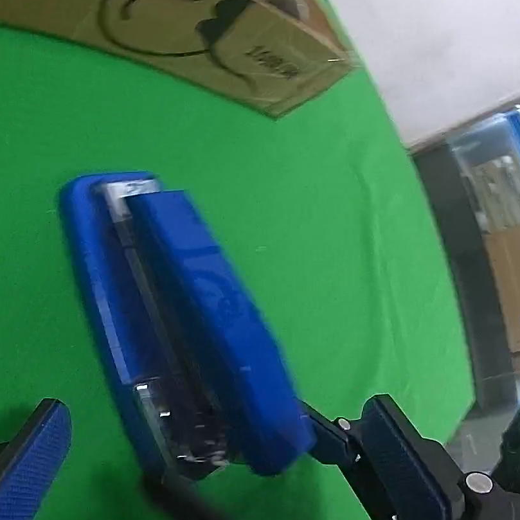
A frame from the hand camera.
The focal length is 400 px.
To fit around the blue stapler, the fingers should spread 6 cm.
Of the blue stapler and the cardboard box, the more distant from the viewpoint is the cardboard box.
In the real scene, the blue stapler at (202, 387) and the cardboard box at (263, 60) are separated by 21 cm, point to point.
